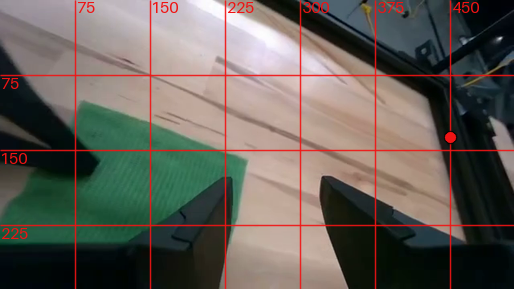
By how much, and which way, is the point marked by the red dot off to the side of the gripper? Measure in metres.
right: 0.222

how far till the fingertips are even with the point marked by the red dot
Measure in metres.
0.197

